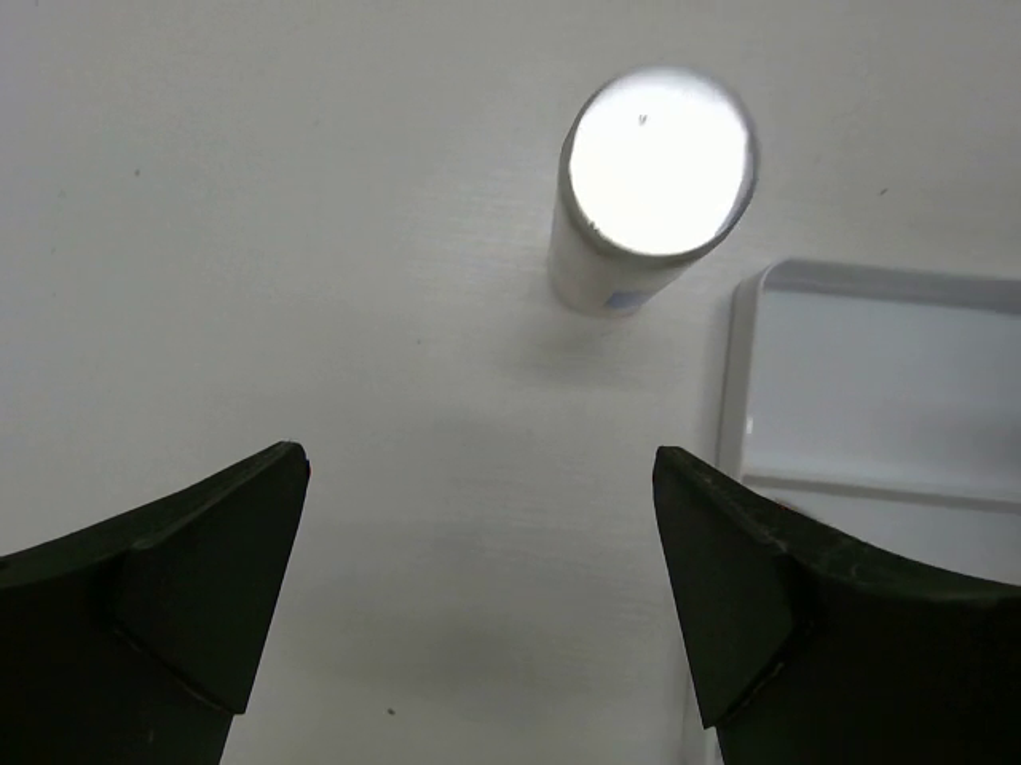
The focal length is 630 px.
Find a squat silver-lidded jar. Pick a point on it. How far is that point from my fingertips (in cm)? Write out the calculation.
Where the fingertips would meet: pixel (475, 459), depth ≈ 14.9 cm
Squat silver-lidded jar: pixel (661, 155), depth ≈ 18.2 cm
Ahead = object depth - fingertip depth = 18.2 - 14.9 = 3.3 cm
Right of the fingertips ≈ 5.3 cm
Down from the fingertips ≈ -8.5 cm
Total distance = sqrt(ahead^2 + right^2 + down^2) = sqrt(3.3^2 + 5.3^2 + (-8.5)^2) = 10.5 cm
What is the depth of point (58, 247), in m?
0.346
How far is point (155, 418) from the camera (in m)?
0.343
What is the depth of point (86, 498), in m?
0.345
